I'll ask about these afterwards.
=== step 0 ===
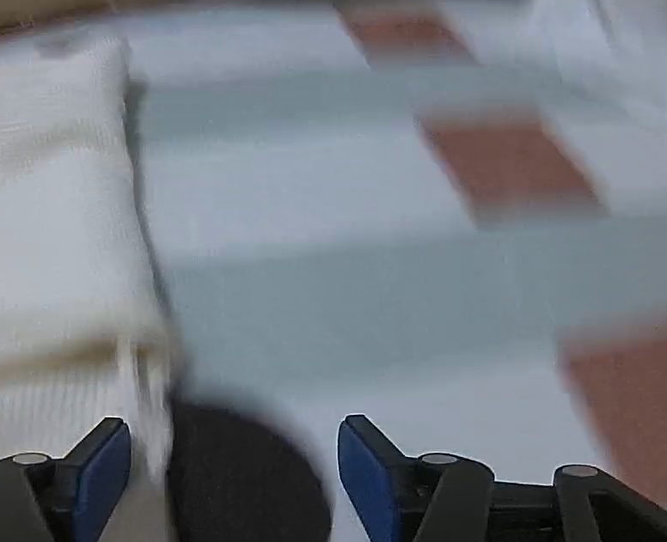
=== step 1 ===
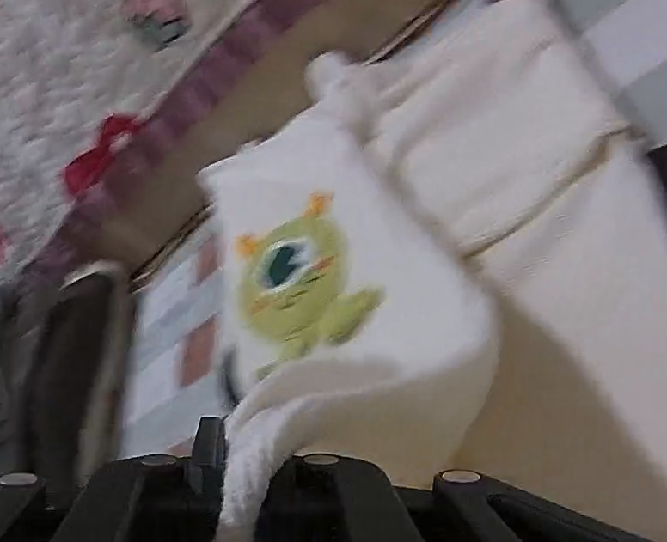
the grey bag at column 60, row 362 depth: 69 centimeters
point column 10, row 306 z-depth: 70 centimeters
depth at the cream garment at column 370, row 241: 42 centimeters
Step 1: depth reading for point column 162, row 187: 78 centimeters
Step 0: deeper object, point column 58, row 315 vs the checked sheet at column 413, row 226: the checked sheet at column 413, row 226
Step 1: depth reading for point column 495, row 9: 45 centimeters
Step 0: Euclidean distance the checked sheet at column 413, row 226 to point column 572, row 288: 7 centimeters
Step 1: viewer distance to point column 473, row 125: 42 centimeters
